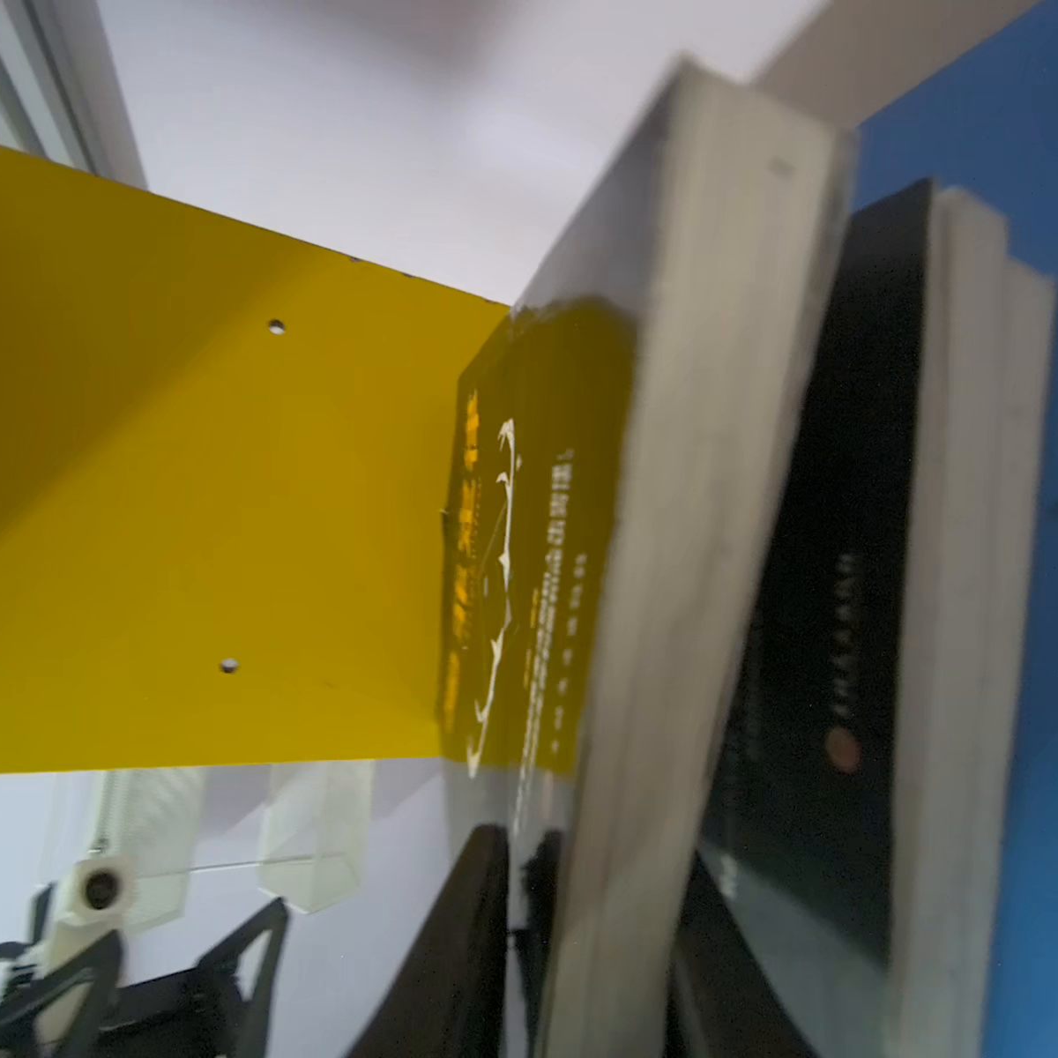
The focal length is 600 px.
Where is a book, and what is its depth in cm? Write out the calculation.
Location: (629, 394)
Edges: (527, 861), (702, 70)
Apparent size = √((702 - 527)² + (861 - 70)²) = 810 px
Actual size ≈ 8.8 cm
Depth = focal length · actual size / apparent size = 600 · 8.8 / 810 = 6.5 cm
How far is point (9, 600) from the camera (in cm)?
20.2
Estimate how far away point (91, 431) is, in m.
0.213
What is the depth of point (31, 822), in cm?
61.8
